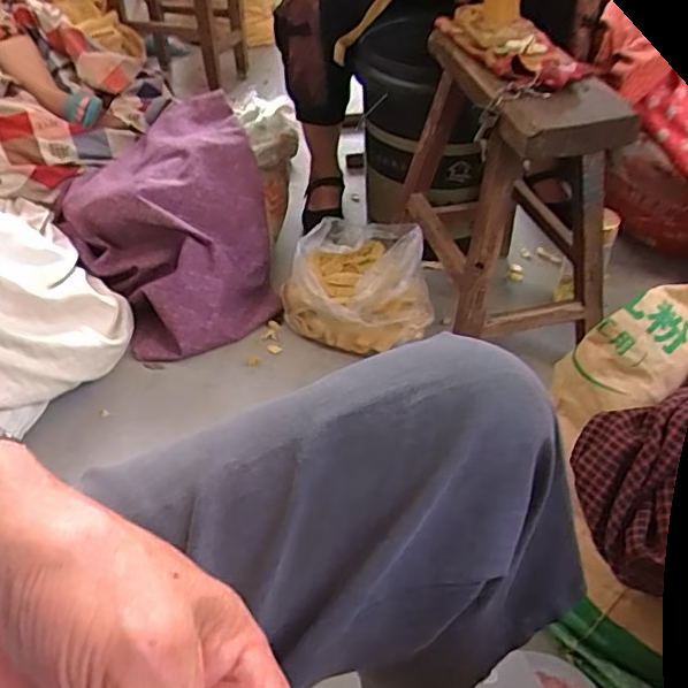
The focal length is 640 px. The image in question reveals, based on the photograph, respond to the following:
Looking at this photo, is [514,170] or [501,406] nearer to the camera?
[501,406]

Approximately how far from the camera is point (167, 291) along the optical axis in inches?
41.52

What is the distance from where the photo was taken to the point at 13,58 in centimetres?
156.7

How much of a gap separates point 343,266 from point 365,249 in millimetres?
73

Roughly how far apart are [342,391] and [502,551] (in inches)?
4.67

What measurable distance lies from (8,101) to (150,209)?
697 millimetres

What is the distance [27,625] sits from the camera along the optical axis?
0.588 feet

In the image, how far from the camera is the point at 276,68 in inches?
82.60

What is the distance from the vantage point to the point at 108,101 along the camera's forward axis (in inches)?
63.09

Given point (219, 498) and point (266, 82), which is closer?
point (219, 498)

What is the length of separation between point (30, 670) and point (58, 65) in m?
1.751

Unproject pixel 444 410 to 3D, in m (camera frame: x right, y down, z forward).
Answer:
(0.052, 0.034, 0.336)

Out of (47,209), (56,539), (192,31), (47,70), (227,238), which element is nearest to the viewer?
(56,539)

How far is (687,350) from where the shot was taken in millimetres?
683

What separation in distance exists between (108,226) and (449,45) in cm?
64.9

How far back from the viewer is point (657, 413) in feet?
2.052

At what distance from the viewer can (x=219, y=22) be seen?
6.525ft

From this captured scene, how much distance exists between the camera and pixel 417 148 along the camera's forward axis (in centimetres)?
106.6

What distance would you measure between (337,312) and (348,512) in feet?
2.399

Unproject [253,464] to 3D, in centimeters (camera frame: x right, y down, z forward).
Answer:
(-4.6, 6.1, 32.9)

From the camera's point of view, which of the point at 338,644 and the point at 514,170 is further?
the point at 514,170

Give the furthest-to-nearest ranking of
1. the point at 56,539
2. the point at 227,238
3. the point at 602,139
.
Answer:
the point at 227,238, the point at 602,139, the point at 56,539

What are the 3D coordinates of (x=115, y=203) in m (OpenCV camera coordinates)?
(-0.399, -0.246, 1.126)
